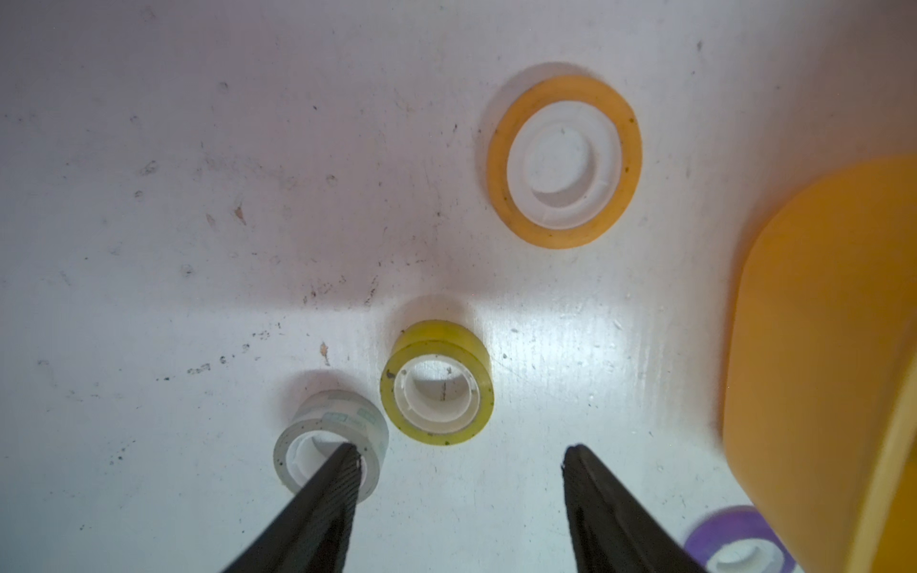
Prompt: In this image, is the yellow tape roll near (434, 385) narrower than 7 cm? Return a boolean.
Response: True

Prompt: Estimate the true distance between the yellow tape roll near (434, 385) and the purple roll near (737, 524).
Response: 17.1 cm.

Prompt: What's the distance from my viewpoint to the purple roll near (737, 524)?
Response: 16.4 cm.

